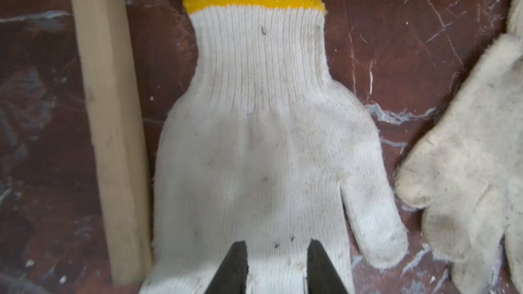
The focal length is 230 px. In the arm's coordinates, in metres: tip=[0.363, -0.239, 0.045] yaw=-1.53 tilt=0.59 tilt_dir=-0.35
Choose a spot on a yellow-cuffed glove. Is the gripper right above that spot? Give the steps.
Yellow-cuffed glove: pixel (266, 141)
Where the gripper would land: (265, 232)
Error right in the picture ≈ 0.001 m
Error up in the picture ≈ 0.045 m
Picture right, in the arm's axes = (cos(yaw), sin(yaw)) = (cos(-1.53), sin(-1.53)) = (0.041, -0.999)
Picture up, in the arm's axes = (-sin(yaw), cos(yaw)) = (0.999, 0.041)
Move = error right × picture right + error up × picture up = 0.001 × (0.041, -0.999) + 0.045 × (0.999, 0.041) = (0.045, 0.001) m
New position = tip + move = (0.363, -0.239) + (0.045, 0.001) = (0.408, -0.238) m
Distance to move = √(0.045² + 0.001²) = 0.045 m
Lined up (within 0.02 m)? 0.045 ≥ 0.02, so no
